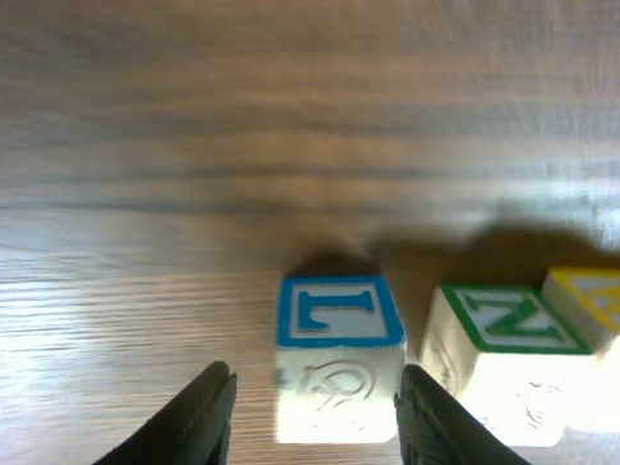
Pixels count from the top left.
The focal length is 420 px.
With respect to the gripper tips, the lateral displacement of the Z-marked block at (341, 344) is 0.6 centimetres to the right.
